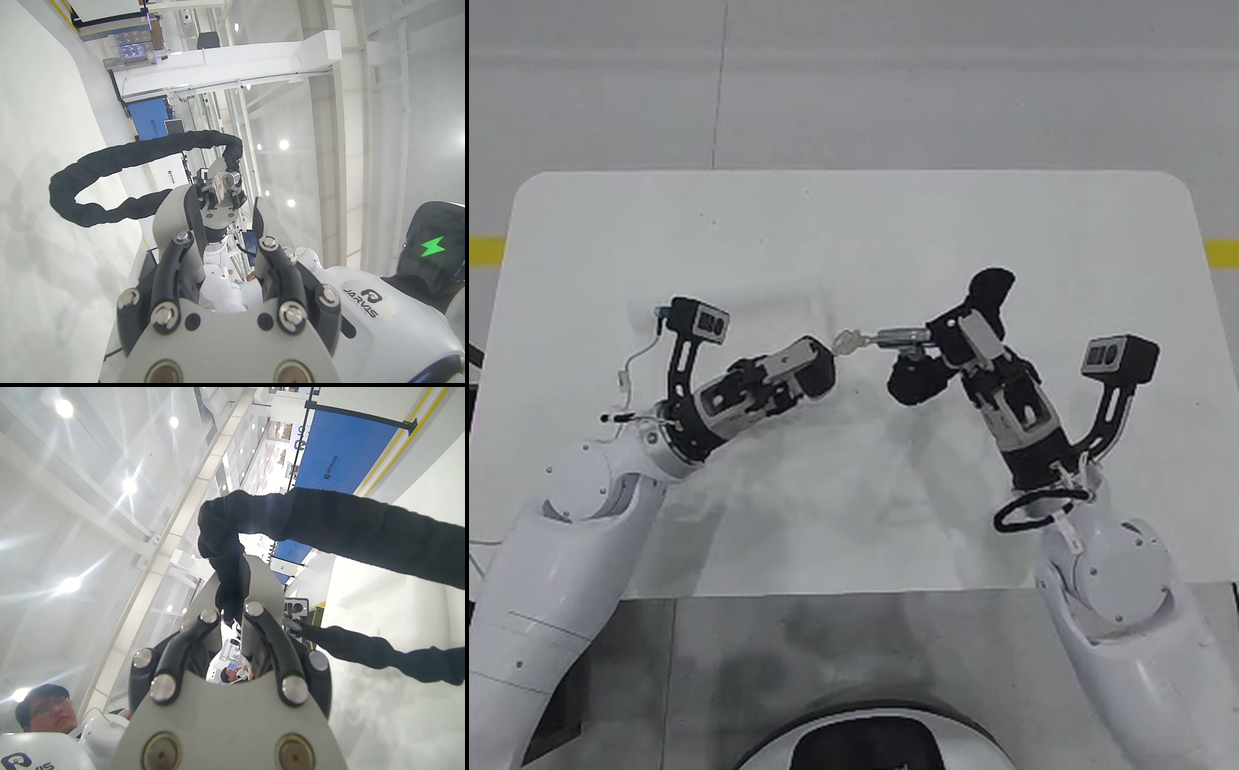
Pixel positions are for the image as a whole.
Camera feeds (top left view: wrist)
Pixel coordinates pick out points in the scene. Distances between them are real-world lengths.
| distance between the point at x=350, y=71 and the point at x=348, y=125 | 1.38 m |
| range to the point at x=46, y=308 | 0.18 m |
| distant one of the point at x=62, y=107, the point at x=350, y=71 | the point at x=350, y=71 |
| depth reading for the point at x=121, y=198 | 0.54 m |
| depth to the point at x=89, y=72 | 2.46 m |
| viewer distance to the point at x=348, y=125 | 4.67 m |
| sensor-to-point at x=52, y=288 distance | 0.20 m |
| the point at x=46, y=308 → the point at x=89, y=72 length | 3.62 m |
